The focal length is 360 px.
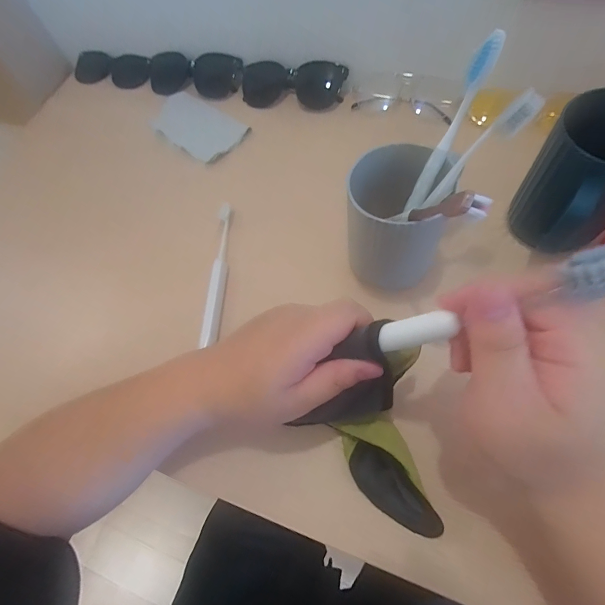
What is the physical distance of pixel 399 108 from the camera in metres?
0.43

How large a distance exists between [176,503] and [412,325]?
1288mm

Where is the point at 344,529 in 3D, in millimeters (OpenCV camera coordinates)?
(32, 174, 273)

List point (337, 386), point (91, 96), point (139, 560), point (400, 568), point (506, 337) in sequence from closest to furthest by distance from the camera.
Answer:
point (506, 337) → point (337, 386) → point (400, 568) → point (91, 96) → point (139, 560)

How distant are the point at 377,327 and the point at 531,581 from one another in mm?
206

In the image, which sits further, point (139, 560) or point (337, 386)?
point (139, 560)

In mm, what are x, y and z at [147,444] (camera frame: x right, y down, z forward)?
(-114, 105, 263)

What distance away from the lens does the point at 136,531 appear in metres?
1.12

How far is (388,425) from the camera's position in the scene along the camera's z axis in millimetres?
265

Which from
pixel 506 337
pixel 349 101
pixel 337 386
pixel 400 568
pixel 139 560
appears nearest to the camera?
pixel 506 337

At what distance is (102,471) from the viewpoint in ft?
0.83

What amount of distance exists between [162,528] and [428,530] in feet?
3.91

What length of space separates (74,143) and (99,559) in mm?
1185

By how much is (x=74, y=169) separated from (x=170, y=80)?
17.9cm

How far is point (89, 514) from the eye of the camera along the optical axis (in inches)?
10.63

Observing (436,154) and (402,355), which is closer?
(402,355)

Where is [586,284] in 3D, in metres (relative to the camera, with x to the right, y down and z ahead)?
(0.108, -0.007, 0.135)

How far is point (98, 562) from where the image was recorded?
1056 millimetres

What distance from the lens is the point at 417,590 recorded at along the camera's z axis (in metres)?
0.44

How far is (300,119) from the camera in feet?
1.49

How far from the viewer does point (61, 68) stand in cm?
59.3

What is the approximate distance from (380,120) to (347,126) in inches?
1.64

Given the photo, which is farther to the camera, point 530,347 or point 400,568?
point 400,568
